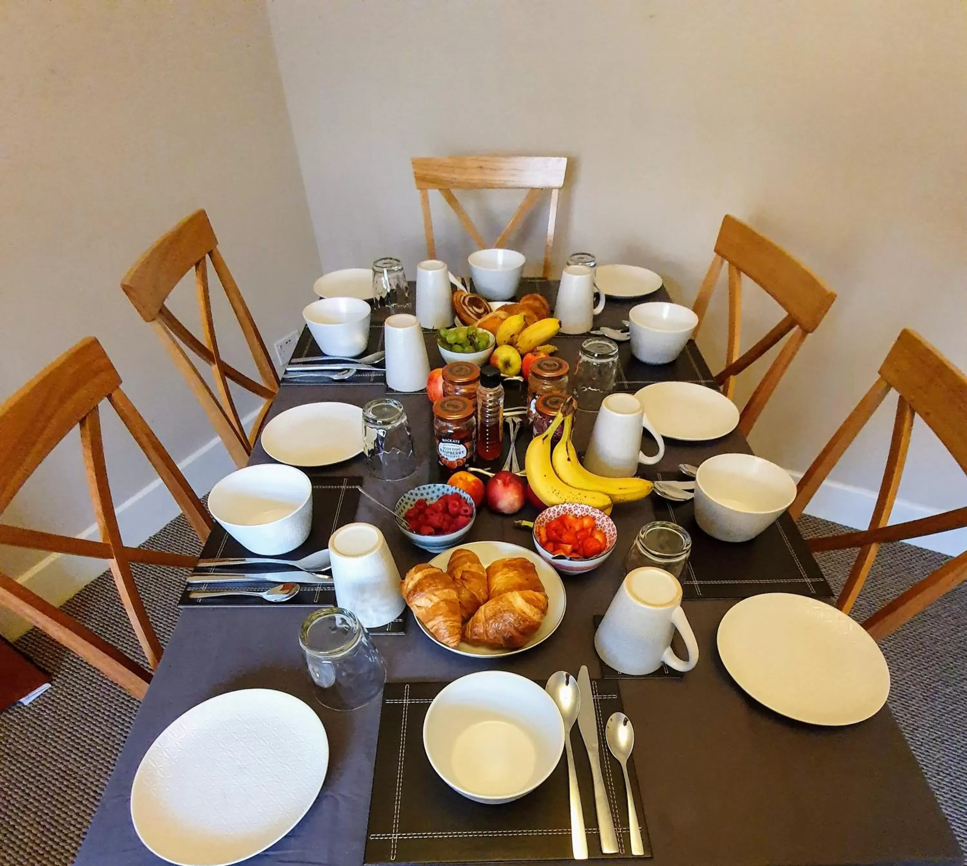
To fit around the white bowl at column 493, row 735, the fingers should spread 0.14 m.
The width across the bunch of bananas at column 573, row 476 works out to 0.16 m.
In real life, the stainless steel spoon at column 570, row 715 is about 0.20 m long.
In camera coordinates, the white bowl at column 493, row 735 has a depth of 0.74 m.
